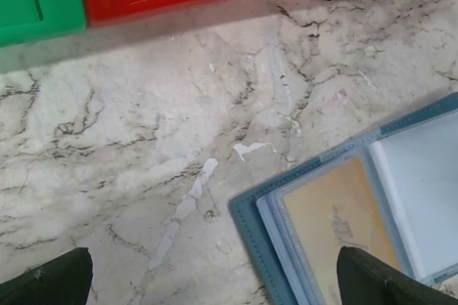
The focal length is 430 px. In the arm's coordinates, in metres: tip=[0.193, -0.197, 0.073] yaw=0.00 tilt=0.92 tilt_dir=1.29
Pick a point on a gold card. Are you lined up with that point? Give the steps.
Gold card: at (333, 208)
Spot straight below the gripper: (173, 240)
Error right in the picture ≈ 0.084 m
Error up in the picture ≈ 0.015 m
Picture right, in the arm's axes = (cos(yaw), sin(yaw)) = (cos(0.00), sin(0.00)) = (1.000, 0.000)
Picture up, in the arm's axes = (-sin(yaw), cos(yaw)) = (0.000, 1.000)
Move = error right * picture right + error up * picture up = 0.084 * (1.000, 0.000) + 0.015 * (0.000, 1.000) = (0.084, 0.015) m
Goal = tip + move = (0.193, -0.197) + (0.084, 0.015) = (0.277, -0.182) m
Length of the move = sqrt(0.084^2 + 0.015^2) = 0.085 m
Lined up (within 0.02 m)? 0.085 >= 0.02, so no
